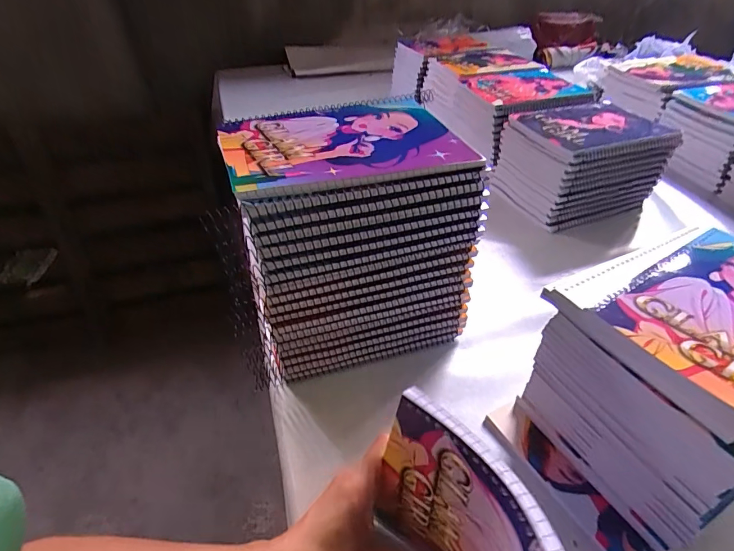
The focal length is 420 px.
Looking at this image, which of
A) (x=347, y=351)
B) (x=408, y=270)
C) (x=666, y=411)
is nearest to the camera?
(x=666, y=411)

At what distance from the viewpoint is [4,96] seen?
3.756ft

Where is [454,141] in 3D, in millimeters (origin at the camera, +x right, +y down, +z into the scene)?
(75, -115, 364)

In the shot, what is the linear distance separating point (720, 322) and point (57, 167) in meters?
1.539

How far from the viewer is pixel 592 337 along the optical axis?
1.020ft

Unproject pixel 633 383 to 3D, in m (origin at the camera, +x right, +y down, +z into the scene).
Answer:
(0.187, 0.076, 0.296)

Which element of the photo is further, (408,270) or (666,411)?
(408,270)

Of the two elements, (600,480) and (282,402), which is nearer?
(600,480)

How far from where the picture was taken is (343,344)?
0.412m

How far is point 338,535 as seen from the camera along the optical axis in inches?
10.26

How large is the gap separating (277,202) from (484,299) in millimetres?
319

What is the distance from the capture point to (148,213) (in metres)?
1.331

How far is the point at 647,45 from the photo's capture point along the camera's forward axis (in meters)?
1.013

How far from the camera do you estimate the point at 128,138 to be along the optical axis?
4.873ft

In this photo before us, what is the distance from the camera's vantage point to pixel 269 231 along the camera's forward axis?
11.89 inches

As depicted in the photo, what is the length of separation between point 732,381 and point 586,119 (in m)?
0.503

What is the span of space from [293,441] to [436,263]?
0.205m

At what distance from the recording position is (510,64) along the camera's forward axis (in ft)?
2.830

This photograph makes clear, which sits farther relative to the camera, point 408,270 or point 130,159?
point 130,159

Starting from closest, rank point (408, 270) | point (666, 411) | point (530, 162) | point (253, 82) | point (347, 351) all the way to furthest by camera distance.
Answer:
1. point (666, 411)
2. point (408, 270)
3. point (347, 351)
4. point (530, 162)
5. point (253, 82)

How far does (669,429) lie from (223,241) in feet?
4.421

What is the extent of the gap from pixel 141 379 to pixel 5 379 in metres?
0.376

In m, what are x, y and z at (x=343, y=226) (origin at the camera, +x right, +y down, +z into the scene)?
(-0.018, -0.038, 0.325)
